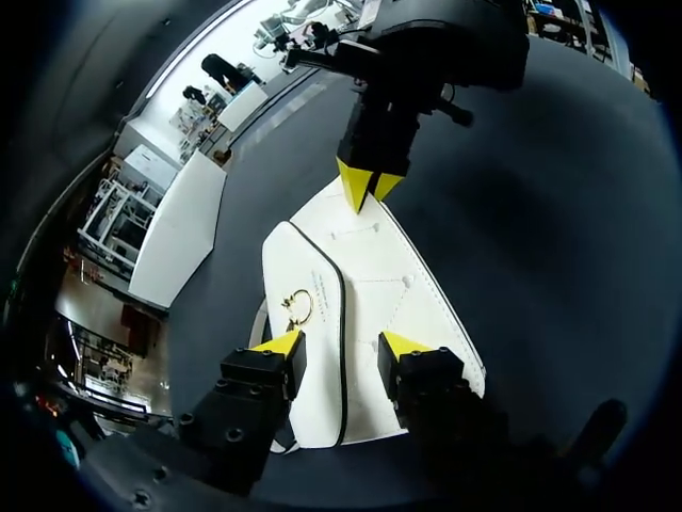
**I'm wondering how far the spot at pixel (277, 260) is from the spot at pixel (331, 107).
[1] 439 millimeters [2] 898 millimeters [3] 105 millimeters [4] 215 millimeters**
[1] 439 millimeters

**Looking at this photo, what's the depth of the spot at pixel (201, 193)?
[1] 1482 millimeters [2] 875 millimeters [3] 517 millimeters [4] 305 millimeters**
[3] 517 millimeters

**Is the spot at pixel (277, 260) farther from the camera than the spot at pixel (372, 249)?
[1] No [2] Yes**
[2] Yes

**Estimate the distance between the camera and the spot at pixel (494, 94).
[1] 48 millimeters [2] 101 millimeters [3] 213 millimeters [4] 448 millimeters**
[3] 213 millimeters

**Next: the spot at pixel (254, 139) or the spot at pixel (331, 107), which is closer to the camera?
[1] the spot at pixel (331, 107) [2] the spot at pixel (254, 139)**
[1] the spot at pixel (331, 107)

**Guess how far the spot at pixel (337, 191) is from the lens.
[1] 806 millimeters [2] 402 millimeters [3] 200 millimeters**
[3] 200 millimeters

